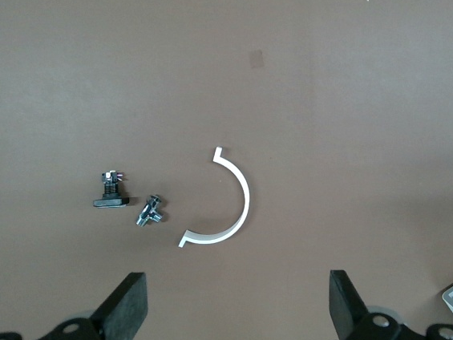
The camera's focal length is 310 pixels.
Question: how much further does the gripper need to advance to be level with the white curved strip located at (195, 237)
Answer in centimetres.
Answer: about 39.4 cm

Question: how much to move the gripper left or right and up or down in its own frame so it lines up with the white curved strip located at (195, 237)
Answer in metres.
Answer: 0.107 m to the left, 0.113 m down

